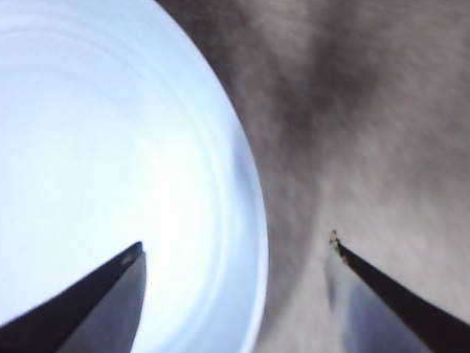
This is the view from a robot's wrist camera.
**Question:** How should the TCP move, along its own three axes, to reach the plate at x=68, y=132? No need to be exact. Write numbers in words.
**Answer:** left seven centimetres / up two centimetres / forward six centimetres

